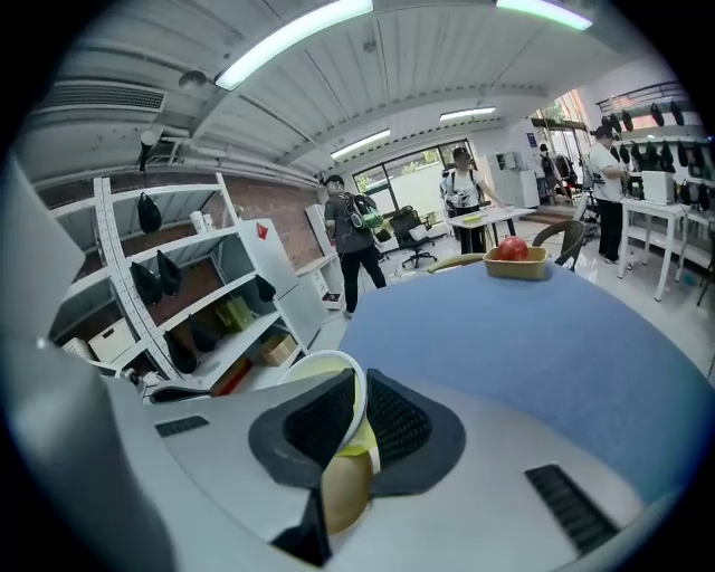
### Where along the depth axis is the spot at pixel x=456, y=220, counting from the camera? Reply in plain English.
The camera is 1.55m from the spot at pixel x=456, y=220.

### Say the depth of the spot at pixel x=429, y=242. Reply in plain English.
4.08m, roughly.

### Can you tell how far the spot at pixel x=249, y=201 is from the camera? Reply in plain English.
Its depth is about 2.17m.

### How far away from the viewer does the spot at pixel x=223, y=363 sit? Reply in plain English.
Approximately 0.91m.

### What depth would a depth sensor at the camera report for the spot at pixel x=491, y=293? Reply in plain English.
Approximately 0.34m.

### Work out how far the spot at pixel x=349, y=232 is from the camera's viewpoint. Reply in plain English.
Depth: 1.79m.

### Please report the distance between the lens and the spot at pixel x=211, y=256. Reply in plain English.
1.44m.

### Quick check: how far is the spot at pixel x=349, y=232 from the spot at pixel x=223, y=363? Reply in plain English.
About 1.63m, straight-line.

